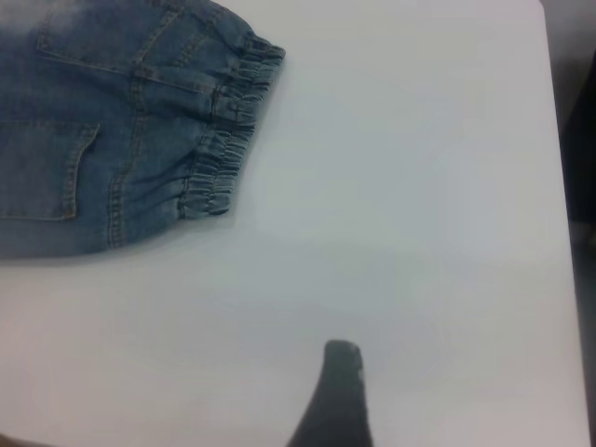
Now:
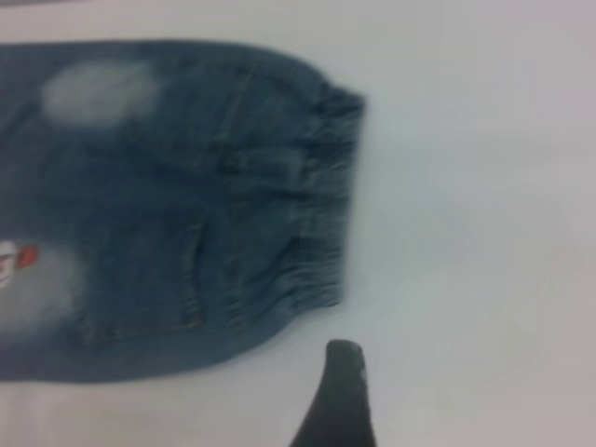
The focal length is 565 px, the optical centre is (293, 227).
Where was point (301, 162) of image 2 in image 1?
[214, 86]
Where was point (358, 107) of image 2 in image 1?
[278, 57]
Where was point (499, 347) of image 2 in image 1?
[376, 274]
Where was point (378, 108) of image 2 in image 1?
[295, 64]
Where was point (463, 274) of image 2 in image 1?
[351, 209]
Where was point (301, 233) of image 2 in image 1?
[201, 149]
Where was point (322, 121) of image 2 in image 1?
[240, 62]
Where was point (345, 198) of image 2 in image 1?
[250, 128]
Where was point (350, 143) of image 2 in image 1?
[265, 84]
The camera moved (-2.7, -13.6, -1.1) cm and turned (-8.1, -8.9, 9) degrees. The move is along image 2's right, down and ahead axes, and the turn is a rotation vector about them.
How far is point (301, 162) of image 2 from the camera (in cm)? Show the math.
Match in image 1: (214, 86)
Lens distortion: small
Corrected for the turn = (214, 86) rotated by (8.1, 8.9, -9) degrees = (272, 8)
Parallax in y = 8 - 162 = -154 px
Pixels from centre = 8 - 227 = -219 px
Depth = (focal length * move down - pixels from centre * move ahead) / parallax = (565 * (-13.6) - (-219) * (-1.1)) / (-154) = (-7684 - 240.9) / (-154) = -7924.9 / (-154) = 51.5 cm
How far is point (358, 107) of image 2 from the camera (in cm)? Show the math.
Match in image 1: (278, 57)
Lens distortion: small
Corrected for the turn = (278, 57) rotated by (8.1, 8.9, -9) degrees = (333, -38)
Parallax in y = -38 - 107 = -145 px
Pixels from centre = -38 - 227 = -265 px
Depth = (focal length * move down - pixels from centre * move ahead) / parallax = (565 * (-13.6) - (-265) * (-1.1)) / (-145) = (-7684 - 291.5) / (-145) = -7975.5 / (-145) = 55.0 cm
